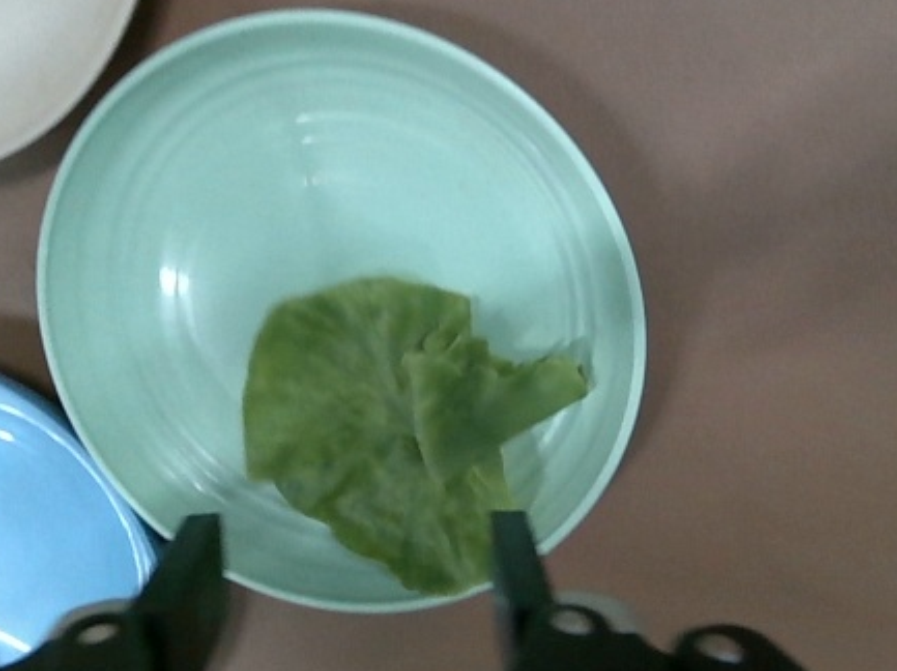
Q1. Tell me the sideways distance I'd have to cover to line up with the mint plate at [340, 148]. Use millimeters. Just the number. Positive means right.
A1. -9

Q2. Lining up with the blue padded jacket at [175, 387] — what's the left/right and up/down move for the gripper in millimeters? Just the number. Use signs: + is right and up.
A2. not visible

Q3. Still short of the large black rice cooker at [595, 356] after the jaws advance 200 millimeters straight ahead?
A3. not in the image

